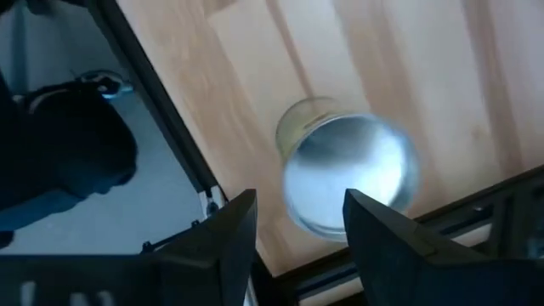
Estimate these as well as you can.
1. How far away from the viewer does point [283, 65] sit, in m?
0.208 meters or so.
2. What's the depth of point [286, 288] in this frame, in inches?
It's about 9.4 inches away.
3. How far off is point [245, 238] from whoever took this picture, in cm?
Point [245, 238] sits about 8.1 centimeters away.
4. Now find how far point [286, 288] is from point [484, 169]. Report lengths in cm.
Approximately 19.5 centimeters.
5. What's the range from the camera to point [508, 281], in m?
The camera is 0.040 meters from point [508, 281].
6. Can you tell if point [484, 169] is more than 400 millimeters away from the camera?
no
